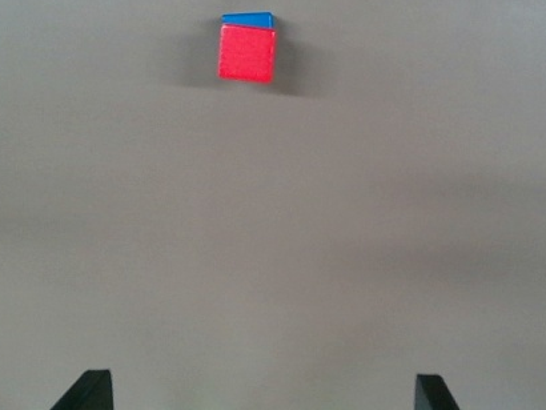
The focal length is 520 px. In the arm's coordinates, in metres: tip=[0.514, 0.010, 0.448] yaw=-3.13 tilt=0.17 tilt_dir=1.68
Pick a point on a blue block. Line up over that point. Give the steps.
Blue block: at (263, 20)
Spot straight below the gripper: (282, 141)
Gap right in the image ≈ -0.014 m
Gap up in the image ≈ 0.131 m
Image right, in the arm's axes = (cos(yaw), sin(yaw)) = (cos(-3.13), sin(-3.13)) = (-1.000, -0.012)
Image up, in the arm's axes = (-sin(yaw), cos(yaw)) = (0.012, -1.000)
Move = gap right × image right + gap up × image up = -0.014 × (-1.000, -0.012) + 0.131 × (0.012, -1.000) = (0.016, -0.131) m
Goal = tip + move = (0.514, 0.010) + (0.016, -0.131) = (0.530, -0.121) m
Length of the move = √(0.016² + (-0.131)²) = 0.132 m
Lined up before the move (within 0.02 m)? 0.132 ≥ 0.02, so no
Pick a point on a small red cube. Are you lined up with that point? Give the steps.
Small red cube: at (248, 47)
Spot straight below the gripper: (282, 141)
Gap right in the image ≈ -0.028 m
Gap up in the image ≈ 0.106 m
Image right, in the arm's axes = (cos(yaw), sin(yaw)) = (cos(-3.13), sin(-3.13)) = (-1.000, -0.012)
Image up, in the arm's axes = (-sin(yaw), cos(yaw)) = (0.012, -1.000)
Move = gap right × image right + gap up × image up = -0.028 × (-1.000, -0.012) + 0.106 × (0.012, -1.000) = (0.029, -0.106) m
Goal = tip + move = (0.514, 0.010) + (0.029, -0.106) = (0.543, -0.096) m
Length of the move = √(0.029² + (-0.106)²) = 0.110 m
Lined up (within 0.02 m)? 0.110 ≥ 0.02, so no
